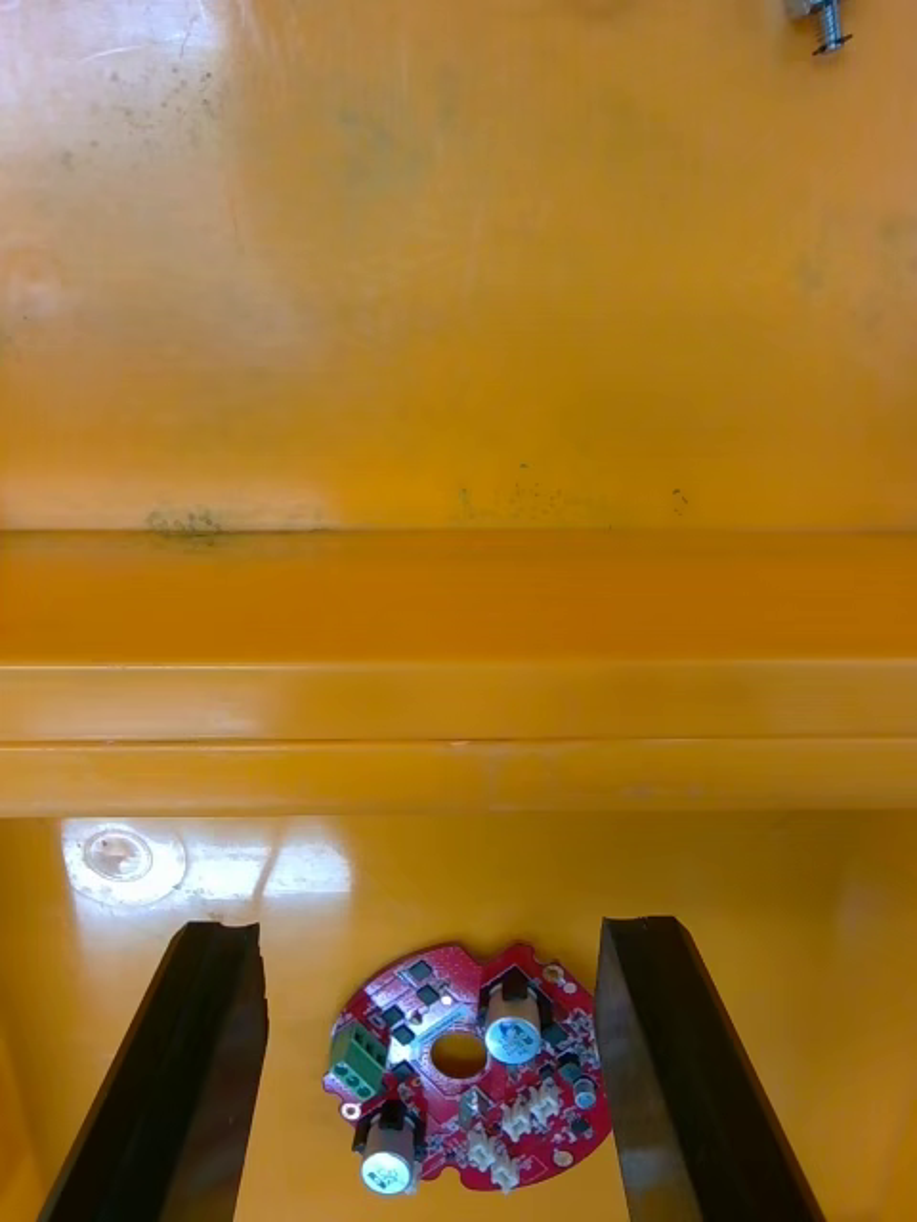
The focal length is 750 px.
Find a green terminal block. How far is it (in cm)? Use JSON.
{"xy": [358, 1058], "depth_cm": 22.2}
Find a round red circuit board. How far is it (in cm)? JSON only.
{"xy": [543, 1117], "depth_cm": 23.0}
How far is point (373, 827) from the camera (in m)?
0.211
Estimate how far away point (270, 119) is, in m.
0.152
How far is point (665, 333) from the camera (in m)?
0.168
